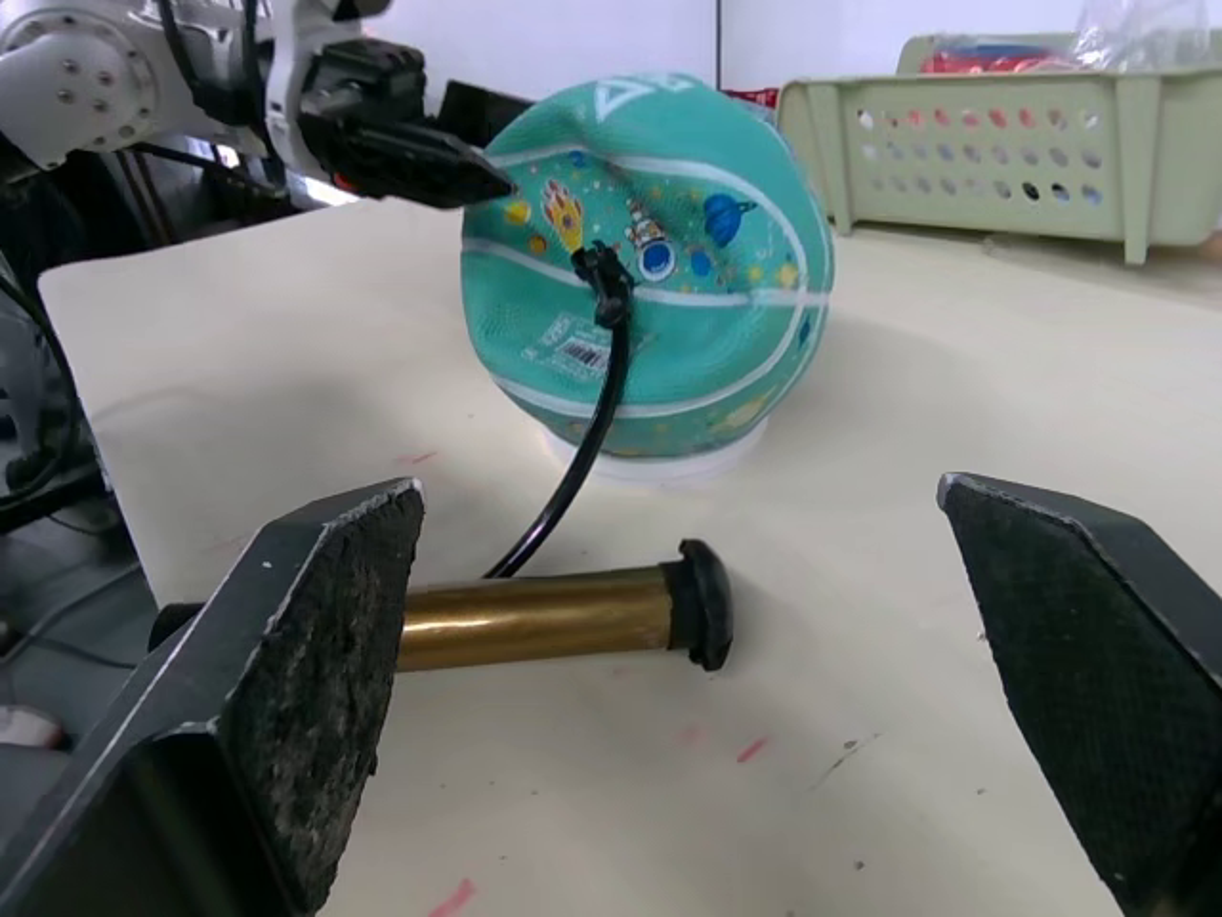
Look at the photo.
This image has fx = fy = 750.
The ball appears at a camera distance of 30.1 cm.
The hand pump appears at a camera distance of 25.3 cm.
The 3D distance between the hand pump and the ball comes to 13.7 cm.
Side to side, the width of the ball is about 16.4 cm.
